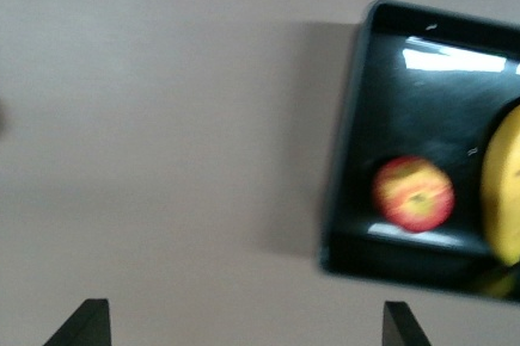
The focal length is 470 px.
(1) Is the left half of the image free of the banana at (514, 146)?
Solution: Yes
(2) Knock the apple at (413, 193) into the banana: which way does the banana go on camera, left or right?
Solution: Right
